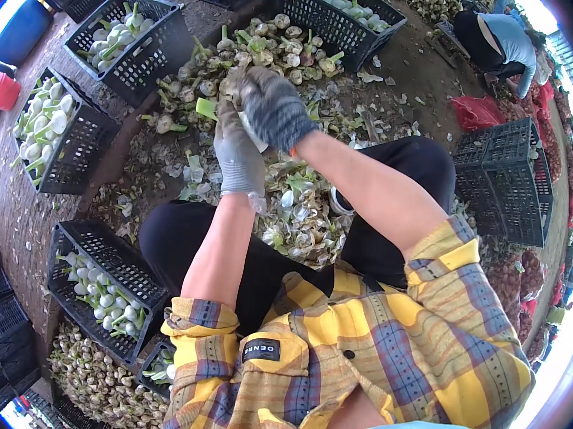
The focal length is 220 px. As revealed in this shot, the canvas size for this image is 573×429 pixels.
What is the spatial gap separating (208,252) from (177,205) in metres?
0.094

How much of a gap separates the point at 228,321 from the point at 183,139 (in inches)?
25.00

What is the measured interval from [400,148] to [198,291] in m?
0.346

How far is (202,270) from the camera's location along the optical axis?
0.841 feet

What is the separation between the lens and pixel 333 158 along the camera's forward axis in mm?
228

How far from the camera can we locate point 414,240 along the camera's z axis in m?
0.236

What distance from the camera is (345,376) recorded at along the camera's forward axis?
0.570 feet

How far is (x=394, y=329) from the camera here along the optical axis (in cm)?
18.4

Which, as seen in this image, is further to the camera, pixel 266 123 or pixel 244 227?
pixel 244 227

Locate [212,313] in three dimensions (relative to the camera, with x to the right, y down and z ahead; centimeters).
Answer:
(-8.7, 12.0, 23.7)

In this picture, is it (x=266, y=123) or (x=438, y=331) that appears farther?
(x=266, y=123)

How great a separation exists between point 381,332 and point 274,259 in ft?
0.773

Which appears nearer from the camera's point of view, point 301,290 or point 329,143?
point 329,143

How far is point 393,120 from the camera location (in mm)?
750

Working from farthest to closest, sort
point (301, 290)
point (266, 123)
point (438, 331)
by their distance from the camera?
point (301, 290)
point (266, 123)
point (438, 331)

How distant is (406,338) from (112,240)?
864mm

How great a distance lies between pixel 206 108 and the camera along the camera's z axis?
0.808 ft

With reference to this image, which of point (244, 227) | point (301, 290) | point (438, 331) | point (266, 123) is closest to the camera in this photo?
point (438, 331)

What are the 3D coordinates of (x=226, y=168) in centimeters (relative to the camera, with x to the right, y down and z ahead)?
(-7.1, -5.5, 25.4)

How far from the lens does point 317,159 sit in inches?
9.25

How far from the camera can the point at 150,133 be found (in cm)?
66.1

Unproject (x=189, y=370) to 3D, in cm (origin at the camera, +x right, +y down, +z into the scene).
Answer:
(-9.9, 16.7, 17.3)

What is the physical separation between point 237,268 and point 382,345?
0.674ft
